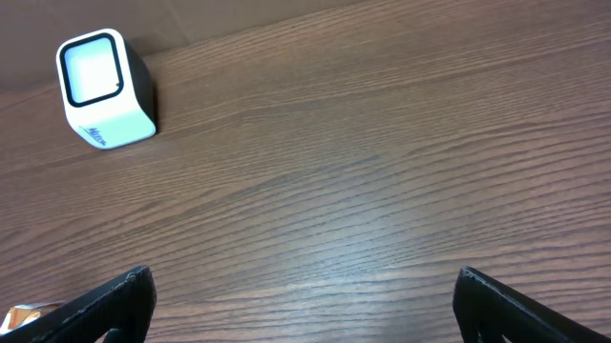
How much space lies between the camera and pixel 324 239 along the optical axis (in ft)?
1.04

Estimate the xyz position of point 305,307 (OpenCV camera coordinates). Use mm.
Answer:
(2, 130, 293)

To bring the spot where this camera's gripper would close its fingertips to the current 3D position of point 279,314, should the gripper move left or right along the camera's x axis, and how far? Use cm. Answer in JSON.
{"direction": "left", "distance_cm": 2.2}

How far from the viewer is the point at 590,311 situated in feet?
0.84

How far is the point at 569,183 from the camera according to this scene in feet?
0.99

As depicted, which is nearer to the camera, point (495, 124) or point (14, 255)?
point (495, 124)

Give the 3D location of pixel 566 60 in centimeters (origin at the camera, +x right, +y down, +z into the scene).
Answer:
(31.1, -12.9, 36.1)

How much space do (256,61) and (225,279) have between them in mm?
296

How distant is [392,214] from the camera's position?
317 mm

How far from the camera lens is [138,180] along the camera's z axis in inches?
15.24

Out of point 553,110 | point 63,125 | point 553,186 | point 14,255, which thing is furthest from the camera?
point 63,125

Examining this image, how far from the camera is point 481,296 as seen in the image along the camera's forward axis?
0.262 ft

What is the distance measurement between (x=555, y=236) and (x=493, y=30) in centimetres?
26.9

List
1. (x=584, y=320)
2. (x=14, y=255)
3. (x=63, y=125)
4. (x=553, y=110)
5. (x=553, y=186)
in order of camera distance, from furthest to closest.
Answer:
(x=63, y=125)
(x=14, y=255)
(x=553, y=110)
(x=553, y=186)
(x=584, y=320)

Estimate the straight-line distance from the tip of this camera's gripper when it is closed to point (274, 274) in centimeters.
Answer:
22.9

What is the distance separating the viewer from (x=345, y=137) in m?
0.36

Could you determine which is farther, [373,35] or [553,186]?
[373,35]

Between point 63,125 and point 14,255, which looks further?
point 63,125

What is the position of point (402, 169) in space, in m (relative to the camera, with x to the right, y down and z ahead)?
(0.108, -0.001, 0.336)

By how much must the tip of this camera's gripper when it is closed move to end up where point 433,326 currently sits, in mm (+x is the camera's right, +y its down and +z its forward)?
(115, 102, 174)

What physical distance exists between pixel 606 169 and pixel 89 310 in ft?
1.37

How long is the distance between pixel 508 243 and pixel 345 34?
0.33 m

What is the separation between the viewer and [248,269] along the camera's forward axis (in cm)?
31.7

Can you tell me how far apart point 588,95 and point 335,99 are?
0.912ft

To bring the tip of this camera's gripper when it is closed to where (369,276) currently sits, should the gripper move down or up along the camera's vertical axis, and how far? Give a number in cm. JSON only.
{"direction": "down", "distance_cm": 6.7}

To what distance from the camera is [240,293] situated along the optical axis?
1.010 ft

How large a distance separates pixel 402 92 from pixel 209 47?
295mm
